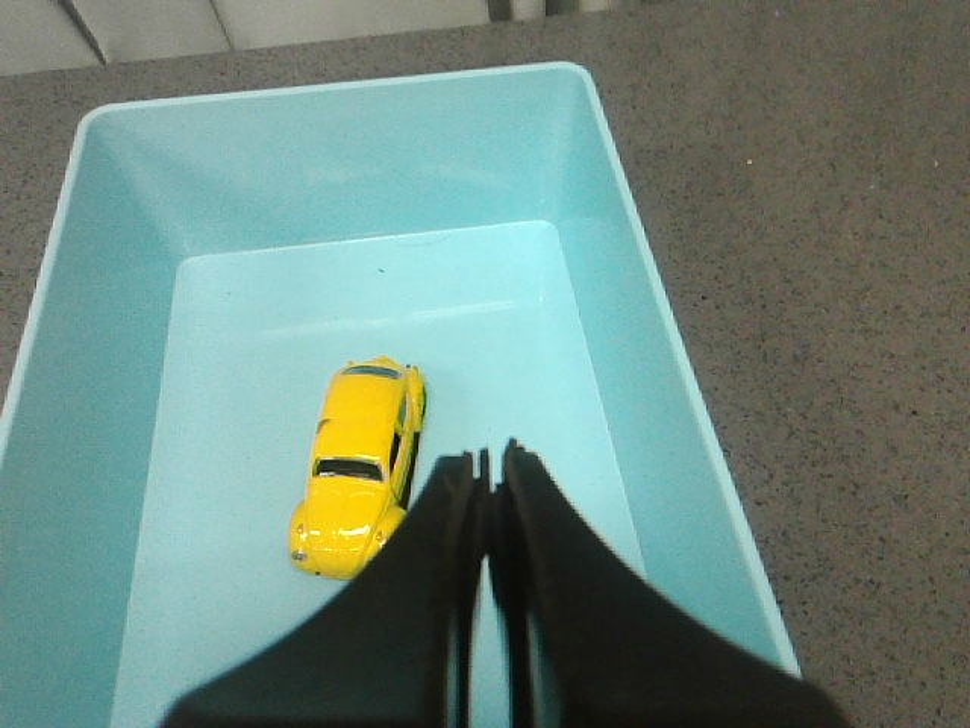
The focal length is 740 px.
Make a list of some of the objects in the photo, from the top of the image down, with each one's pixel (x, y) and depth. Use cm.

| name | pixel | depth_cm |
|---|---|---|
| light blue plastic bin | [209, 264] | 42.5 |
| yellow toy car | [364, 448] | 31.4 |

